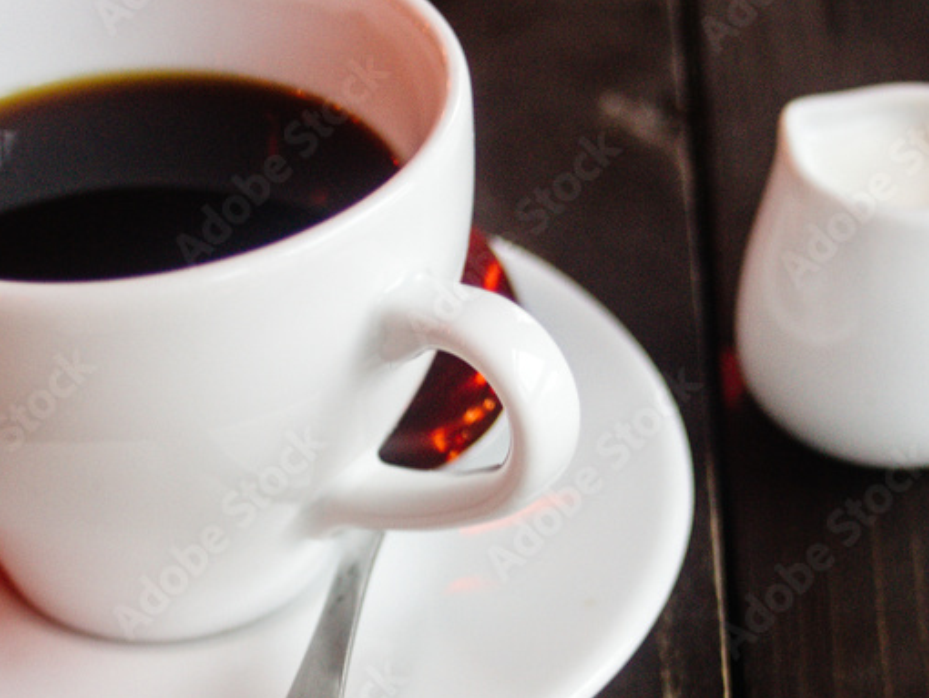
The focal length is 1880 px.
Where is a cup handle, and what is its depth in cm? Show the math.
Position in the image: (518, 394)
Edge pixels: (398, 529), (525, 310)
Size in the image = √((525 − 398)² + (529 − 310)²) = 253 px
True size ≈ 3.4 cm
Depth = focal length × true size ÷ size in the image = 1880 × 3.4 ÷ 253 = 25.3 cm
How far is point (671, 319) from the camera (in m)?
0.362
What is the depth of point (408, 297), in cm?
25.0
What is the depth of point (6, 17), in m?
0.290
